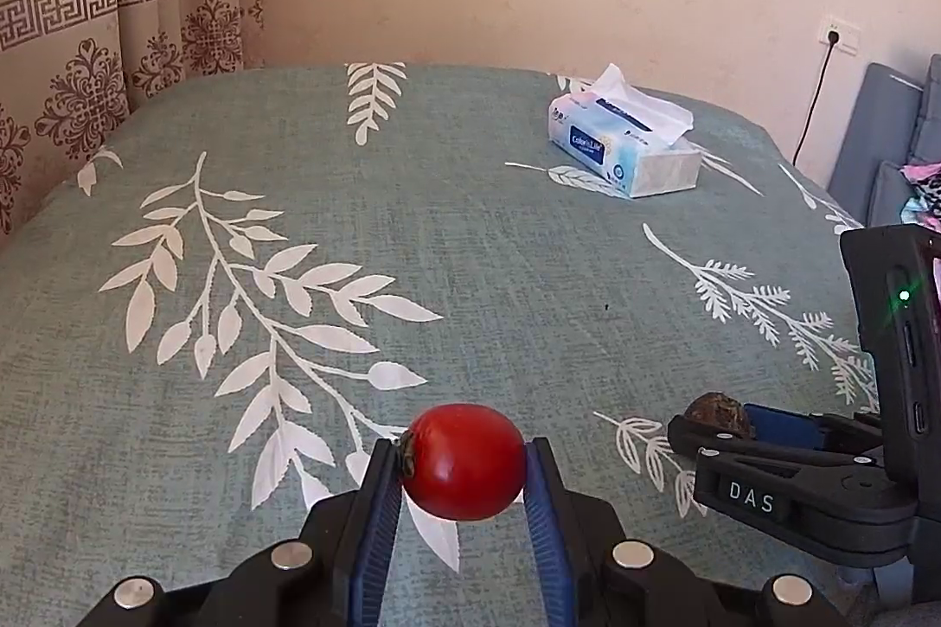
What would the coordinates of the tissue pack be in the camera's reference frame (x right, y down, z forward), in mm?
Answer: (125, -153, 424)
